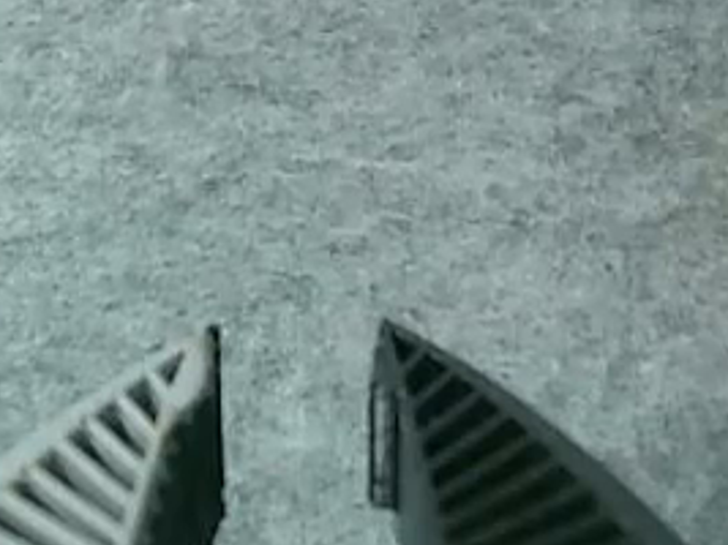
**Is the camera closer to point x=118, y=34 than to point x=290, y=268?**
nope

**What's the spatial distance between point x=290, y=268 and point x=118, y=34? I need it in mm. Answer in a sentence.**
The vector from point x=290, y=268 to point x=118, y=34 has a length of 91 mm.

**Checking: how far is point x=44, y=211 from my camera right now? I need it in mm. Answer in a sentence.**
The depth of point x=44, y=211 is 279 mm.

